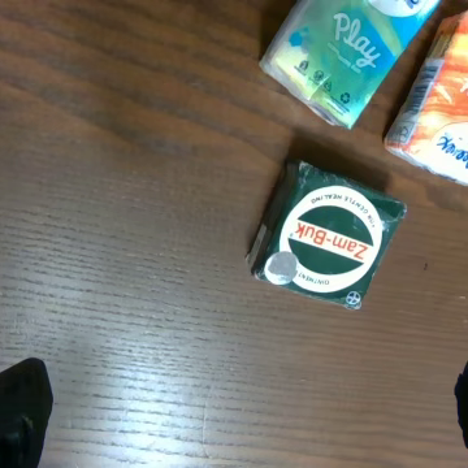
**Question:** What sign is the green pack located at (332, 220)'s horizontal offset from centre if leftward counts as positive, positive or negative? Answer in JSON.
**Answer:** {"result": "negative"}

**Question:** In normalised coordinates running from -1 at the left edge to +1 at the right edge, is the green pack's horizontal coordinate negative or positive? Answer in JSON.
**Answer:** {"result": "positive"}

